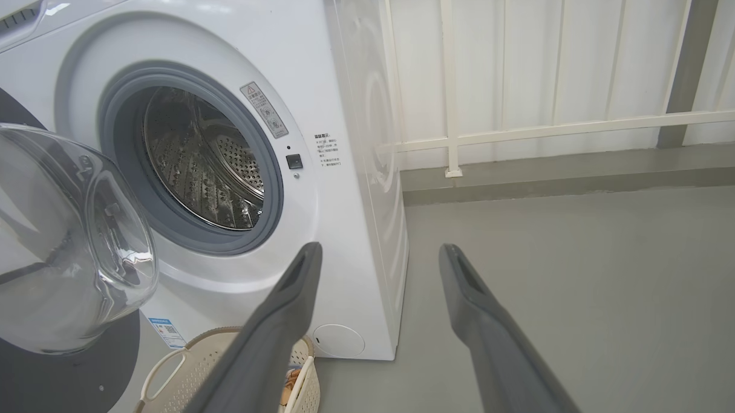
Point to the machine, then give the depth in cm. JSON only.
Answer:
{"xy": [348, 167], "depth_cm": 42.5}

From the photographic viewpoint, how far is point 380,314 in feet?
1.785

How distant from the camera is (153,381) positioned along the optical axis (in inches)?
20.34

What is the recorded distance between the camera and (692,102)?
105.2 centimetres

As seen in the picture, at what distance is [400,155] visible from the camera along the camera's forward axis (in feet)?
4.478

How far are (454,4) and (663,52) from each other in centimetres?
74.6

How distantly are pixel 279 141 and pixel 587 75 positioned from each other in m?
1.175

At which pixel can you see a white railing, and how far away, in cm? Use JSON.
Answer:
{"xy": [559, 128], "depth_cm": 114.6}

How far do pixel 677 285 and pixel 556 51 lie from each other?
84.6 cm

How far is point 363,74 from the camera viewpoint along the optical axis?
501mm

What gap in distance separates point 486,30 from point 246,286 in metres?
1.159

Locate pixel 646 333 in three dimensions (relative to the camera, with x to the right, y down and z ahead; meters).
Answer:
(0.570, 0.258, 0.568)

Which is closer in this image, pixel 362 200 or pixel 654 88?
pixel 362 200

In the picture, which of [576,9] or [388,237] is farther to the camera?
[576,9]

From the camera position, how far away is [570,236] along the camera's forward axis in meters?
0.903

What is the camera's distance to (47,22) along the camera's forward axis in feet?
1.387

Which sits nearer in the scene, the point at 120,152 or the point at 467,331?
the point at 467,331

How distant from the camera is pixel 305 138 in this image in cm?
41.9

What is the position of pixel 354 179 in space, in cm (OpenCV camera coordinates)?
(-2.0, -3.8, 43.3)
